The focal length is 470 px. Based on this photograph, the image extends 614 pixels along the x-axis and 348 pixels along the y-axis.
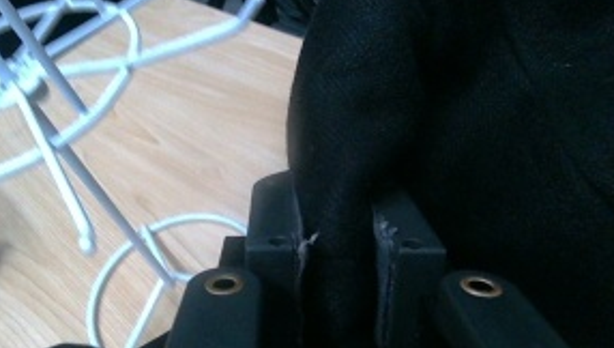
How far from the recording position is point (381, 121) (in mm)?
92

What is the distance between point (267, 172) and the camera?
40.0cm

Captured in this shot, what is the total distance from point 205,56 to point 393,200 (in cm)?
46.8

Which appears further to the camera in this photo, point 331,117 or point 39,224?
point 39,224

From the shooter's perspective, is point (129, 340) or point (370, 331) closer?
point (370, 331)

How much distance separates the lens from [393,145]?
0.093 metres

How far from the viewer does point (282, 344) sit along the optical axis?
0.081 metres

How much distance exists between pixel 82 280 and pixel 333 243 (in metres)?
0.331

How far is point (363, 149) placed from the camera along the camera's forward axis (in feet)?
0.299

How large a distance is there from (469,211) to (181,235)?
0.277 metres

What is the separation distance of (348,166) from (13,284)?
0.371 m

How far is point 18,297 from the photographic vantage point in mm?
348

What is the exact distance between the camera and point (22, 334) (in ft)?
1.068

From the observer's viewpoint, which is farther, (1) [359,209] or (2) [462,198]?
(2) [462,198]

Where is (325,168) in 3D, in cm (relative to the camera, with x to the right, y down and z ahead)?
(0.3, -0.1, 9.3)

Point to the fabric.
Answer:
(533, 97)

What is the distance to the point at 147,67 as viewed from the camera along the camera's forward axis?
1.714ft

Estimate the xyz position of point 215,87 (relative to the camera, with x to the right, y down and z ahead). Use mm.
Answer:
(-95, -90, 484)
